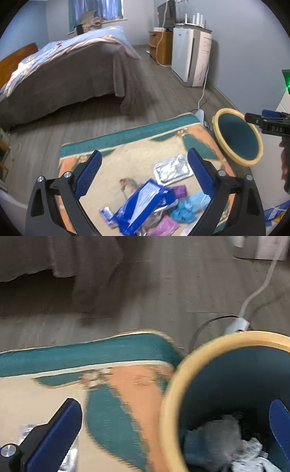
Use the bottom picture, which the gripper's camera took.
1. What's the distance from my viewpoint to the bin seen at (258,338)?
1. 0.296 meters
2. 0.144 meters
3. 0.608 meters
1.
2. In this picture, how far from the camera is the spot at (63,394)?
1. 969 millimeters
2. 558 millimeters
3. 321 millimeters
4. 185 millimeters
3.
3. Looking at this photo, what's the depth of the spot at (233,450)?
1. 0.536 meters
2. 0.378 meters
2.
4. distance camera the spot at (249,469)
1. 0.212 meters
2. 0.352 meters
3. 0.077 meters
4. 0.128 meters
2.
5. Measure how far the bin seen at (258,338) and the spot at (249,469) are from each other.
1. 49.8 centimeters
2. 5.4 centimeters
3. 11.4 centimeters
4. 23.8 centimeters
4.
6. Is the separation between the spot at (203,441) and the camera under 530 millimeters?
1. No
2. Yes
2.
